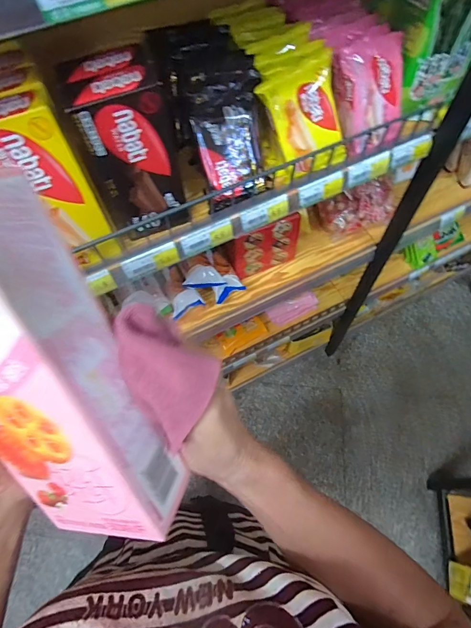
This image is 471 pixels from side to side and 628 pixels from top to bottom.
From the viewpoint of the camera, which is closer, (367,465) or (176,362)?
(176,362)

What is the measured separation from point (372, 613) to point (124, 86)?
18.96 inches

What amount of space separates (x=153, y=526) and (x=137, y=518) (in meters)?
0.011

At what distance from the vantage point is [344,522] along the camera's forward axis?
266 millimetres

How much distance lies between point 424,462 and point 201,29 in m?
1.391

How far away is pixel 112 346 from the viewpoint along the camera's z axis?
0.207 m

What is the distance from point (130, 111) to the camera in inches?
13.11

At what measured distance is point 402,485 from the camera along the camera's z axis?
1.190 m

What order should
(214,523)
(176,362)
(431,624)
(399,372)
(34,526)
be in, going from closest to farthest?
(176,362) → (431,624) → (214,523) → (34,526) → (399,372)

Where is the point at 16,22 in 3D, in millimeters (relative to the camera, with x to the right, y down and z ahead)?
(-151, -201, 238)

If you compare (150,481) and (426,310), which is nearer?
(150,481)

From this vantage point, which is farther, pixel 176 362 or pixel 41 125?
pixel 41 125

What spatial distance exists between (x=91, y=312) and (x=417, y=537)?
4.436 ft

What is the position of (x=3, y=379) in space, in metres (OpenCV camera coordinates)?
(-0.119, 0.033, 0.176)

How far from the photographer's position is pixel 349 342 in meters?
1.449

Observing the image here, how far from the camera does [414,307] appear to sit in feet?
4.910

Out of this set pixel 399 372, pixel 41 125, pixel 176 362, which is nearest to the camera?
pixel 176 362

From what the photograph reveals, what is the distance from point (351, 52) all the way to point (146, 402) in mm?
549

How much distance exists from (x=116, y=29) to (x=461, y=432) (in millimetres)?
1527

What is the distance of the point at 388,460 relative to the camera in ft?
4.057

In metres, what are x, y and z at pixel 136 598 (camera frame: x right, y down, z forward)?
(-0.070, 0.203, 0.245)

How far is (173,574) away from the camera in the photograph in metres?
0.265

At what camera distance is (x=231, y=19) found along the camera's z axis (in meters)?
0.544
